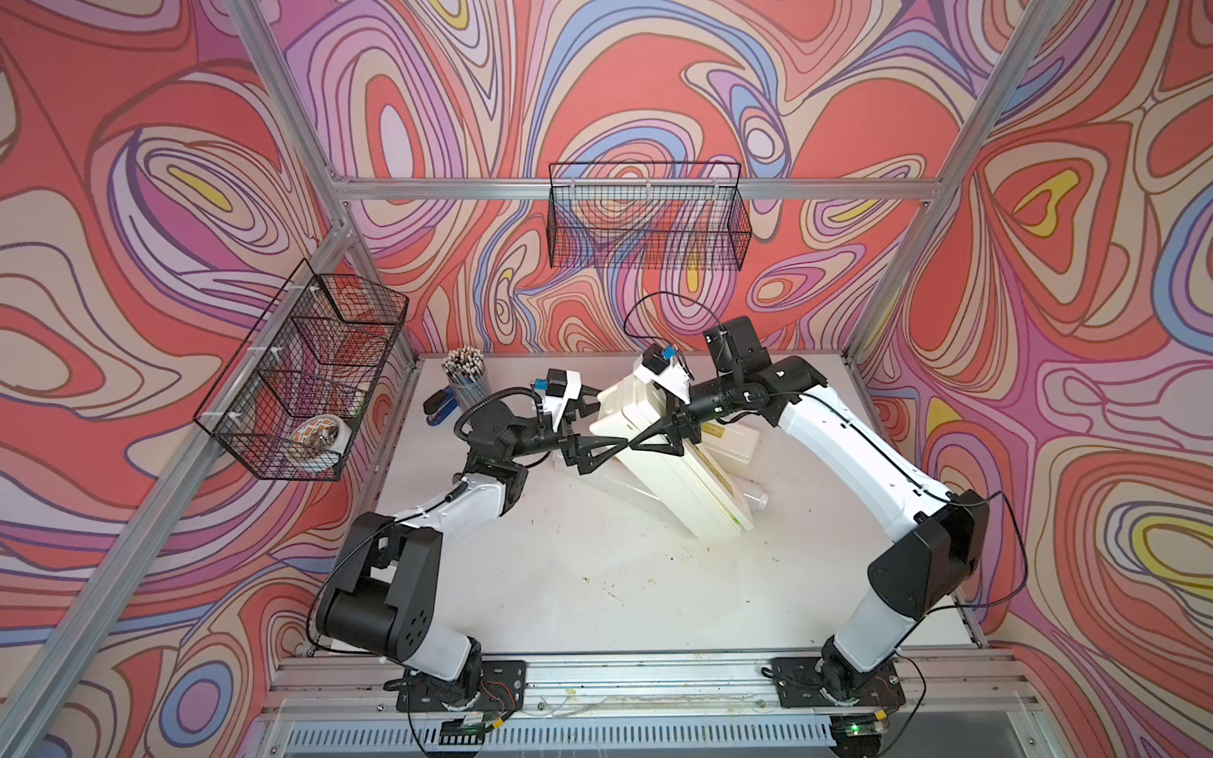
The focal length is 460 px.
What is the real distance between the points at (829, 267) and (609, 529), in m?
0.776
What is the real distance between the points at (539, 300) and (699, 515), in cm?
64.7
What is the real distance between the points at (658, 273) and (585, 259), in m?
0.175
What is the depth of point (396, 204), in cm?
94.7
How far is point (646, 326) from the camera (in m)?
1.208
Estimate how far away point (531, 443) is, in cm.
69.7
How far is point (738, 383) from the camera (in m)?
0.600
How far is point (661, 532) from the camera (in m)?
0.923
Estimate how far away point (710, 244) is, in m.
1.033
